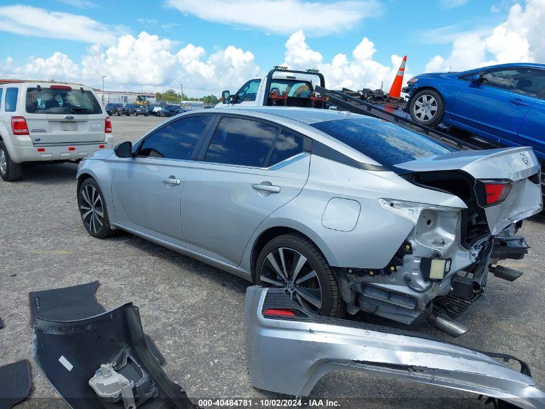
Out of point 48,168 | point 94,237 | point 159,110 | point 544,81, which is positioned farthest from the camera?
point 159,110

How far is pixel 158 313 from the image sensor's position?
327 centimetres

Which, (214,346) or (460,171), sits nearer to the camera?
(460,171)

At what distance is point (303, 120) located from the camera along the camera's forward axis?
320 centimetres

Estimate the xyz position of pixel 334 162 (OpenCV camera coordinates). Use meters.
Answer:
(0.42, -0.29, 2.78)

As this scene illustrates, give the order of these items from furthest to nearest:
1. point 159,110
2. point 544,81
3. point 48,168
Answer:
point 159,110 → point 48,168 → point 544,81

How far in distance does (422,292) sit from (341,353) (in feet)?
2.34

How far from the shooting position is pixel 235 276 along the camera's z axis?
13.0ft

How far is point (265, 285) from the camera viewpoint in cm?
311

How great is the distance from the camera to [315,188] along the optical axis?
9.07 feet

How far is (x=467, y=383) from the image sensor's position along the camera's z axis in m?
1.80

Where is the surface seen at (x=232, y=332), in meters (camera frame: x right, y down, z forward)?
(-0.30, 0.95, 3.03)

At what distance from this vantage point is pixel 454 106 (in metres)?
7.34

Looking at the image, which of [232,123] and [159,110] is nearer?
[232,123]

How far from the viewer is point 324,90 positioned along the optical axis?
8.67 meters

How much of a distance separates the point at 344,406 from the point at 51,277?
2962mm

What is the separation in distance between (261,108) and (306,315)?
2052mm

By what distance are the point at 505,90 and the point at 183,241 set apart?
6047 mm

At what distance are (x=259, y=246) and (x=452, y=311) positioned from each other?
1.42m

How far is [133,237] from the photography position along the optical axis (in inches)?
196

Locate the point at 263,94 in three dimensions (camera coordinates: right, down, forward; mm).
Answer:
(-250, -2941, 10867)

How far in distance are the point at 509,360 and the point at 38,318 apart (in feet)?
9.88

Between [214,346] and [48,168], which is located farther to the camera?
[48,168]
